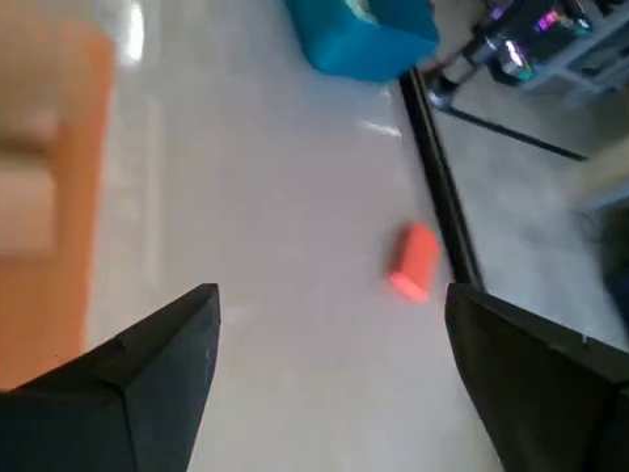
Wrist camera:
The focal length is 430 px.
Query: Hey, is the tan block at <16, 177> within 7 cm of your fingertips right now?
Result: nope
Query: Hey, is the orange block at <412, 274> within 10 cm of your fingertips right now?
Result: nope
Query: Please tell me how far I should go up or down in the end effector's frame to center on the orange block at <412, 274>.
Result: 8.8 cm down
